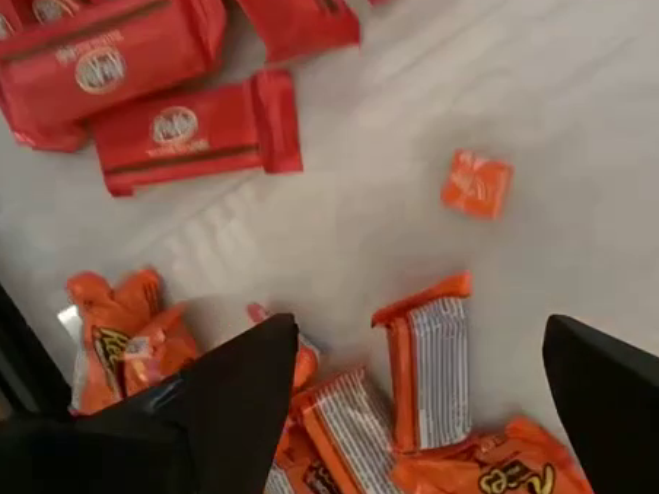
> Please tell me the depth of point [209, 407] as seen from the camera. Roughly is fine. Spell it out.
seven centimetres
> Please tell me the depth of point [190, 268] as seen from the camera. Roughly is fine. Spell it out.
twenty-one centimetres
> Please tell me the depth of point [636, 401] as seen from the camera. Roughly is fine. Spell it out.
seven centimetres
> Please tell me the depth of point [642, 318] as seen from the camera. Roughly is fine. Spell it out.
seventeen centimetres
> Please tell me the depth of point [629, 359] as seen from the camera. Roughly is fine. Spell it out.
eight centimetres
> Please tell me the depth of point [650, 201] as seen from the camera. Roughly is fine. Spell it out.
sixteen centimetres
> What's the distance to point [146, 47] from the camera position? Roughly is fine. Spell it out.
seventeen centimetres
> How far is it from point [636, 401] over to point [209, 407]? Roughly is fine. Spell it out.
six centimetres
